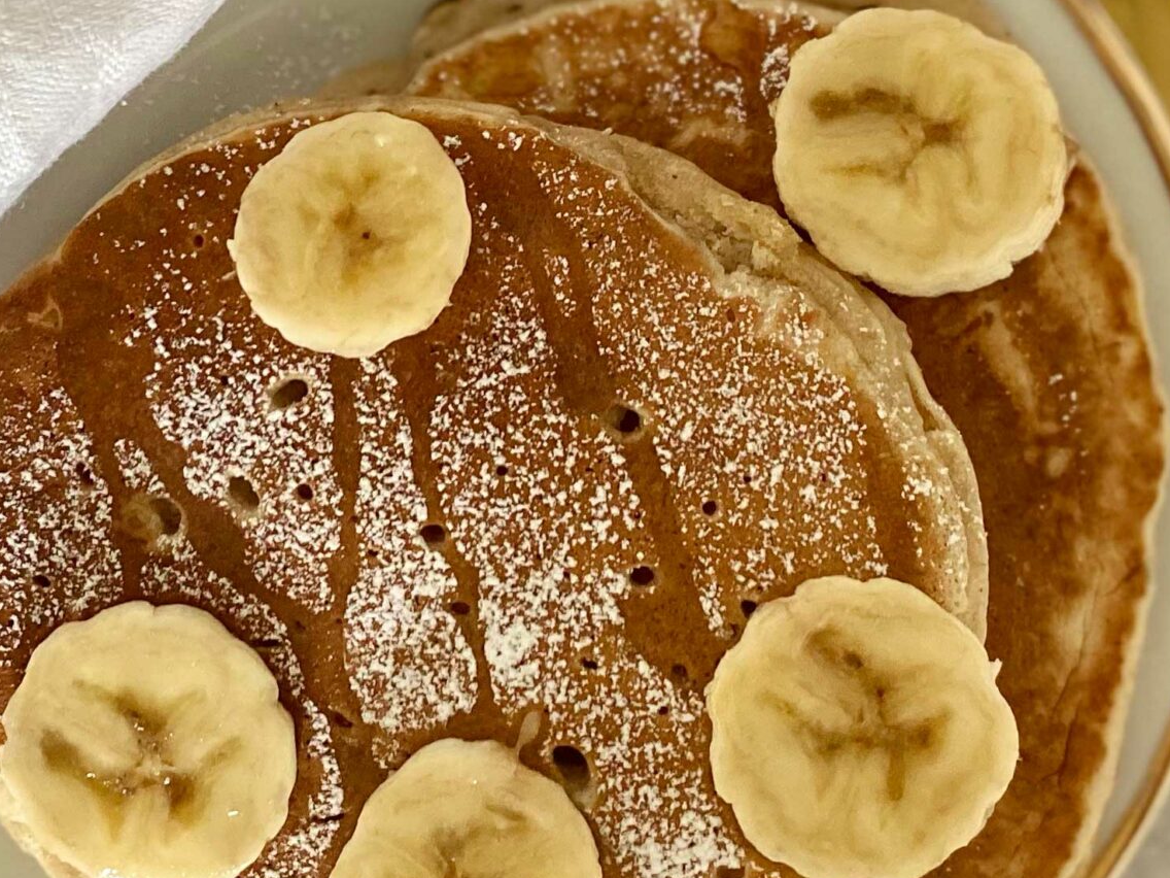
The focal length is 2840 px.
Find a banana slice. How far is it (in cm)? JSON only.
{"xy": [858, 734], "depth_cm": 31.1}
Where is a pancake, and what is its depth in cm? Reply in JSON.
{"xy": [433, 522], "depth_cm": 32.4}
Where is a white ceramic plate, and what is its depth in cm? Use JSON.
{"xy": [277, 42], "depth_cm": 35.1}
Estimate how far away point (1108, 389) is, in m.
0.340
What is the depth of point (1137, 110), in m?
0.347
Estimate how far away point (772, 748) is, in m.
0.311
